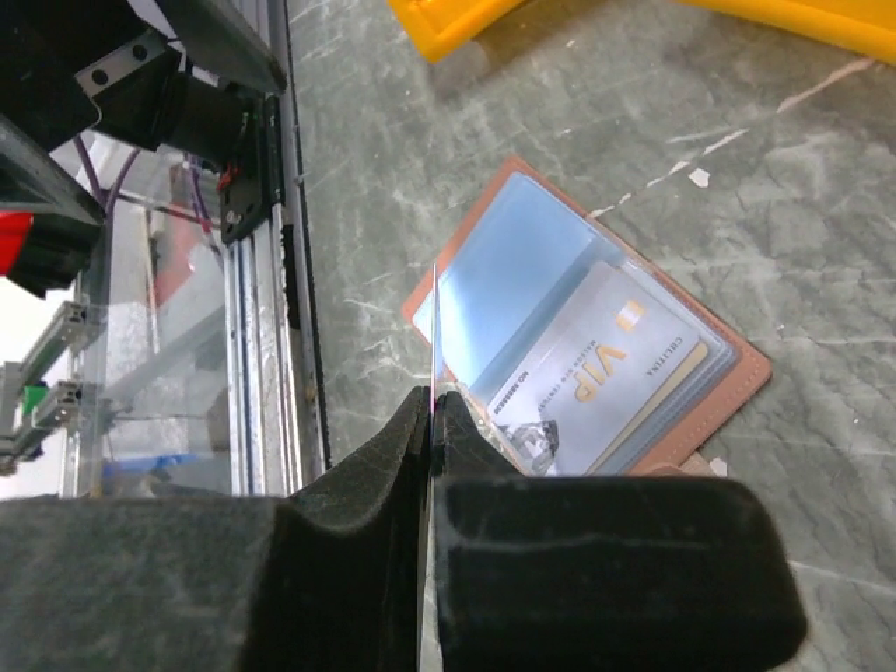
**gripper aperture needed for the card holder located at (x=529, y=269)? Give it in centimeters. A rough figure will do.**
It's about 10cm across.

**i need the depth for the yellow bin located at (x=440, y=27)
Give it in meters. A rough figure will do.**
Approximately 0.28m.

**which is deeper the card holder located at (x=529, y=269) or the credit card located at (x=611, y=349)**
The card holder sits farther back.

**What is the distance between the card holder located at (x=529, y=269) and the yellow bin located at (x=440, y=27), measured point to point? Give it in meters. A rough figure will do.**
0.14m or so.

